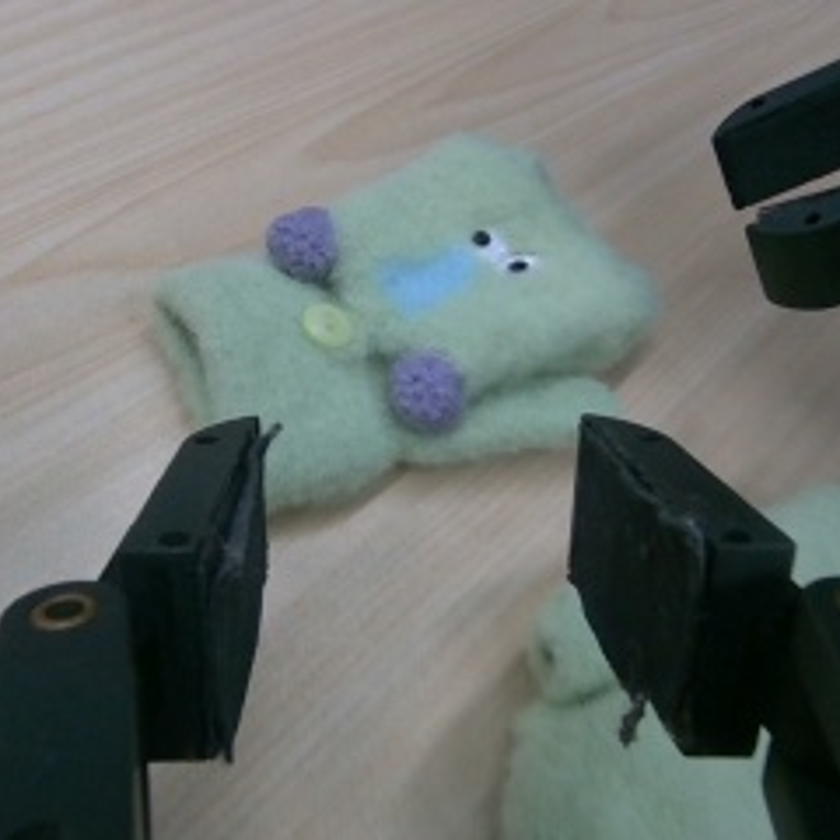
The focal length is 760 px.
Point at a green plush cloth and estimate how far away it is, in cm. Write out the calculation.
Pixel: (470, 281)
Edge pixels: (346, 198), (471, 456)
Apparent size = √((471 − 346)² + (456 − 198)²) = 287 px
Real size ≈ 6.4 cm
Distance from the camera = focal length × real size / apparent size = 760 × 6.4 / 287 = 16.9 cm
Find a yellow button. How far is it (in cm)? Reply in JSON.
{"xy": [323, 320], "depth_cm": 15.6}
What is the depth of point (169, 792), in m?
0.13
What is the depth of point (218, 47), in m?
0.22
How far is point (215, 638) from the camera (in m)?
0.07
